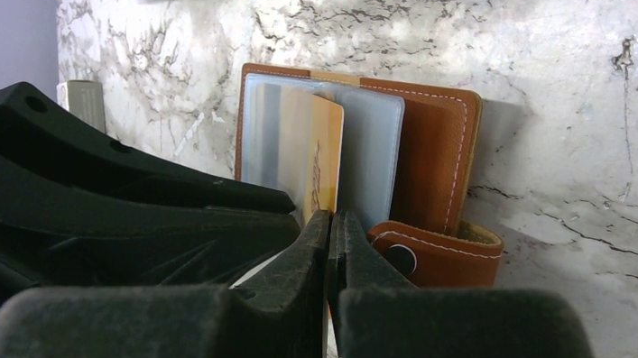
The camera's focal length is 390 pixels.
Prompt: You're trying to reach the brown leather bifold card holder near x=444, y=252. Move left or right?
A: right
B: left
Response: A

